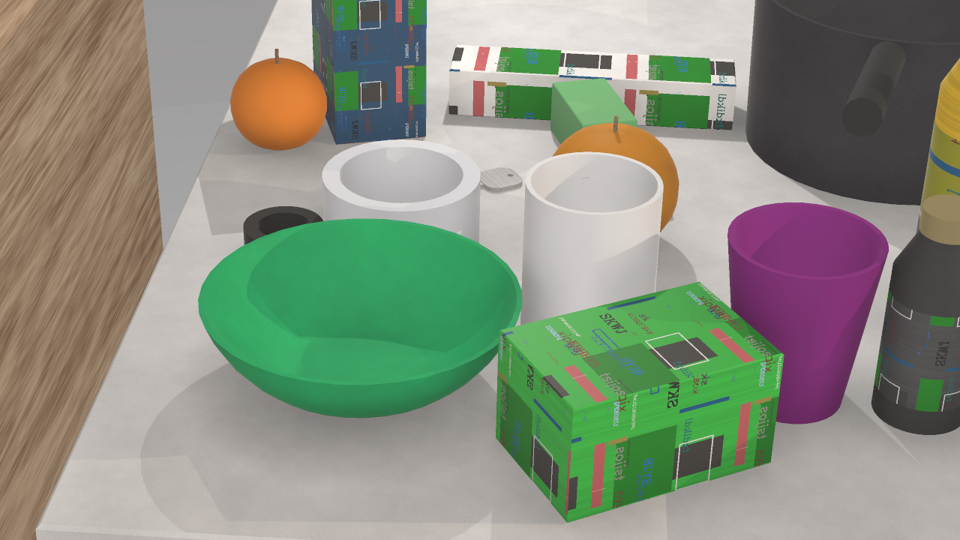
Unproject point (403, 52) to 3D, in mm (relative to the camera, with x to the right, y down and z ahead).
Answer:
(-52, -148, 1203)

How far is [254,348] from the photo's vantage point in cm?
97.1

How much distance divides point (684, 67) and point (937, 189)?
0.994 ft

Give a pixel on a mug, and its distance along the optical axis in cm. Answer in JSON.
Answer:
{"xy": [586, 242], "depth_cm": 94.6}

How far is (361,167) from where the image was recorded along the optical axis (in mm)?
1112

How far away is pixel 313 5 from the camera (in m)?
1.265

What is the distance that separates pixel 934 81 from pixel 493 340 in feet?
1.175

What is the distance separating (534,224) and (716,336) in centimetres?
12.8

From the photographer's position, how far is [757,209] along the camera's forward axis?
3.110ft

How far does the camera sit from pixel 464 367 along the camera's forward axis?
35.37 inches

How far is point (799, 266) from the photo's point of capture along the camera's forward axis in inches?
38.06

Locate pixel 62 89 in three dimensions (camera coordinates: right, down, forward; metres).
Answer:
(-0.431, -0.186, 1.825)

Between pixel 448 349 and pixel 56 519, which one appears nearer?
pixel 56 519

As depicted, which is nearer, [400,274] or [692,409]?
[692,409]

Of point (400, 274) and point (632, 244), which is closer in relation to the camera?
point (632, 244)

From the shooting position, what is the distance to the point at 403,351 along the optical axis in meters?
0.991

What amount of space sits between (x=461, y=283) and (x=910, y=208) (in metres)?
0.334

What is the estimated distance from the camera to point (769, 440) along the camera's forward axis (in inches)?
35.56
